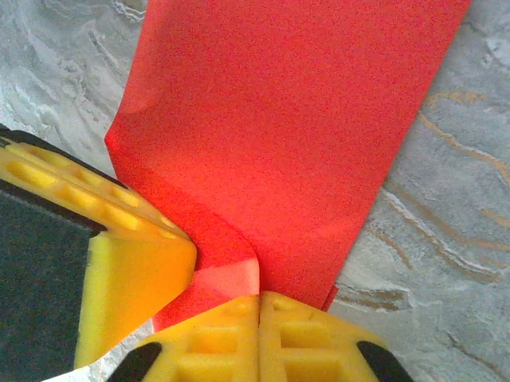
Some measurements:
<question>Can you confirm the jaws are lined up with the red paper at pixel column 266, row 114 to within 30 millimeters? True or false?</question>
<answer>False.</answer>
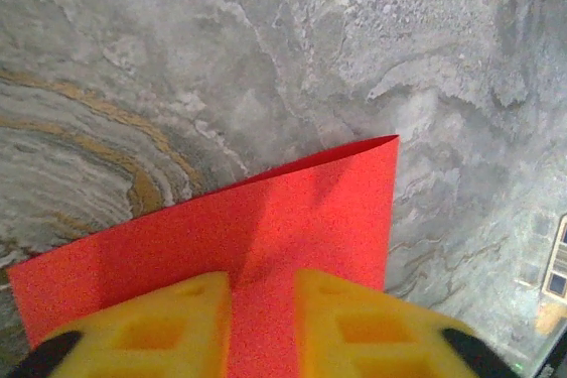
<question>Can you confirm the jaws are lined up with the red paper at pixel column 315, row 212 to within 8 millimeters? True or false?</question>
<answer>False.</answer>
